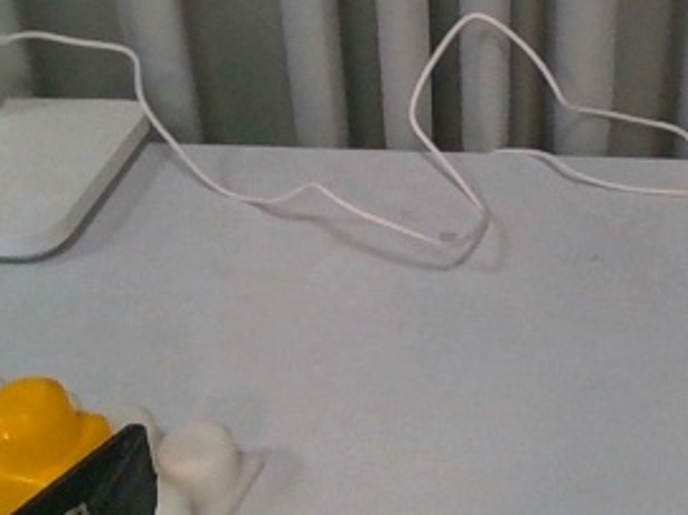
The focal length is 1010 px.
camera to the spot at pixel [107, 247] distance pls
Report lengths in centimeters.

52.8 centimeters.

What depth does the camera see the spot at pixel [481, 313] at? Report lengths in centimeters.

45.6 centimeters.

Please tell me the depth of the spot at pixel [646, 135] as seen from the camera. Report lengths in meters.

0.591 meters.

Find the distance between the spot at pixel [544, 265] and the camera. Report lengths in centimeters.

48.3 centimeters.

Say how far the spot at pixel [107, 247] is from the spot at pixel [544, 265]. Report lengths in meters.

0.220 meters.

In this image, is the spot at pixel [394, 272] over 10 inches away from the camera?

Yep.

